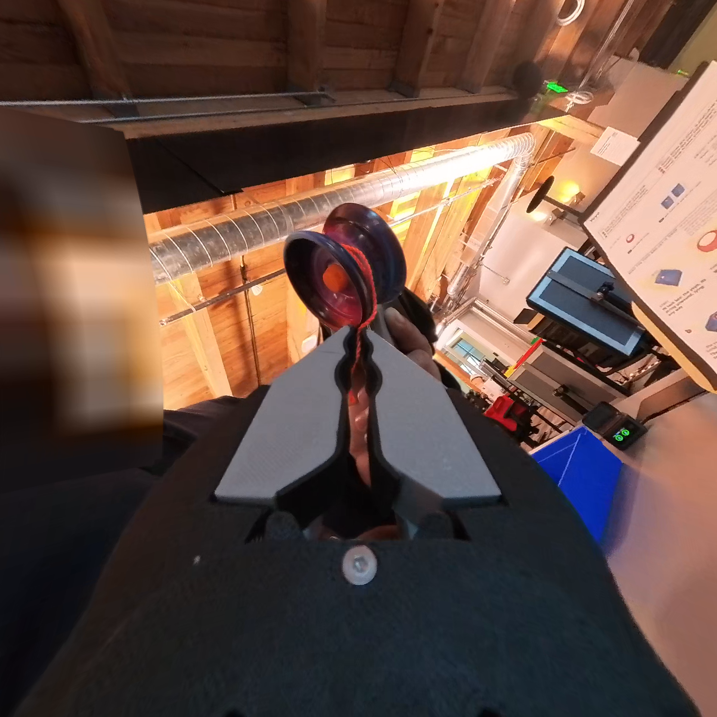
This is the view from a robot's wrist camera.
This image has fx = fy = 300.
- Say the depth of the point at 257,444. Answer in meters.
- 0.076 meters.
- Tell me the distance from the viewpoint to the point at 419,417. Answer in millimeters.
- 84 millimeters.
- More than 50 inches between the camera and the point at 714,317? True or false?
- False.
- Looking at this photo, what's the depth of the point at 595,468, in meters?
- 0.639 meters.
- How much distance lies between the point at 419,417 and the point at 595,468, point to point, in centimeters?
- 76.9 centimeters.
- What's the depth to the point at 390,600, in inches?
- 1.8 inches.
